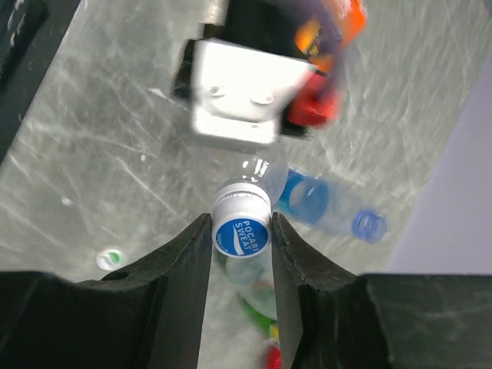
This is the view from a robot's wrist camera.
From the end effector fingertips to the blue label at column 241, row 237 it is 4 cm.
